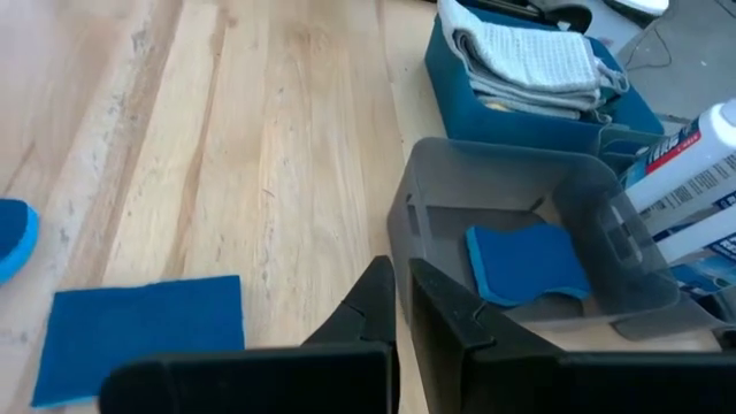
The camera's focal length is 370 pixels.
Prompt: How far from the camera would you say the grey bin at (x=505, y=219) is? Tell me briefly.
Response: From where the picture was taken, the grey bin at (x=505, y=219) is about 0.369 meters away.

Prompt: Ranking pixel (x=585, y=173) and pixel (x=659, y=96) by distance from the camera, which comes out farther? Tell me briefly.
Response: Seen from the camera, of pixel (x=585, y=173) and pixel (x=659, y=96) the further one is pixel (x=659, y=96).

Prompt: Which has the larger distance to the camera, pixel (x=557, y=343) or pixel (x=534, y=337)? Tell me briefly.
Response: Depth comparison of pixel (x=557, y=343) and pixel (x=534, y=337): the farther is pixel (x=557, y=343).

Prompt: Give me the range from the camera to pixel (x=584, y=44). Tell me briefly.
Response: Pixel (x=584, y=44) has a depth from the camera of 0.419 meters.

Prompt: How much is the distance from the grey bin at (x=505, y=219) to pixel (x=557, y=343)? Tell me briefly.
Response: Going straight from the grey bin at (x=505, y=219) to pixel (x=557, y=343) covers 0.120 meters.

